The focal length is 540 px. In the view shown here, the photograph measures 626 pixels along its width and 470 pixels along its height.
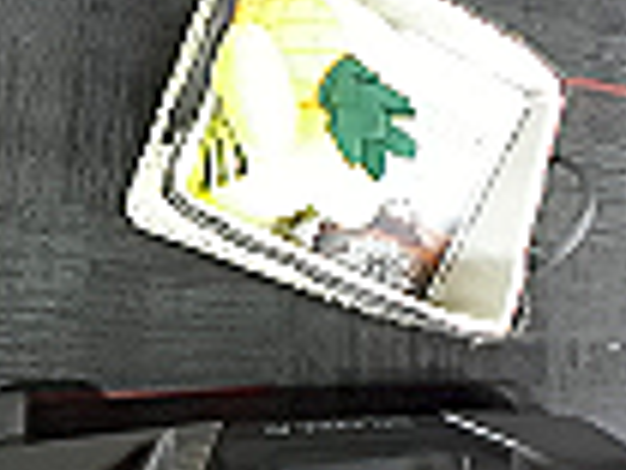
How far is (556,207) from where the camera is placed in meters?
0.879

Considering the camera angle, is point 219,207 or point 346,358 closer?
point 219,207

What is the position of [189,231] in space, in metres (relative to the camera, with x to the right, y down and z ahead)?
(-0.118, -0.003, 0.503)

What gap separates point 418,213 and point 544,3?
47.3 centimetres

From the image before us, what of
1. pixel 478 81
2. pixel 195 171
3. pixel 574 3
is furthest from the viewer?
pixel 574 3

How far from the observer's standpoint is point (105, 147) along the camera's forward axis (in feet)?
1.805

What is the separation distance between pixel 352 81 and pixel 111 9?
0.329m

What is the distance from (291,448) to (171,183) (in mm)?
231

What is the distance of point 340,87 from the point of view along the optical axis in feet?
1.257

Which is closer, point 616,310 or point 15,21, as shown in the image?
point 15,21

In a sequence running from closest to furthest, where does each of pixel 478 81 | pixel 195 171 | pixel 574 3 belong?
pixel 195 171
pixel 478 81
pixel 574 3

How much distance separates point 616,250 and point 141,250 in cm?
76.8

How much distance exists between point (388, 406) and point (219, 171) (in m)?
0.418

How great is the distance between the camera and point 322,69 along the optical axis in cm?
38.5

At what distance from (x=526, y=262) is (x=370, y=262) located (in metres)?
0.158

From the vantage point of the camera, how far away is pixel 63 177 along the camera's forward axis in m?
0.529

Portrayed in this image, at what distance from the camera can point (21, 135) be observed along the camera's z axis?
0.509 meters

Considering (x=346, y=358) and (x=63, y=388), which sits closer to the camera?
(x=63, y=388)

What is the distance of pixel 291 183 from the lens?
0.472 metres

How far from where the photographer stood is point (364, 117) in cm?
37.6

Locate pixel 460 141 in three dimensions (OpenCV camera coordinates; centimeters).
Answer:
(16.1, -10.4, 62.6)

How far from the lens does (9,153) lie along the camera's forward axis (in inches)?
19.83

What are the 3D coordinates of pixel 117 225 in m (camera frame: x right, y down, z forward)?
(-0.209, -0.010, 0.556)
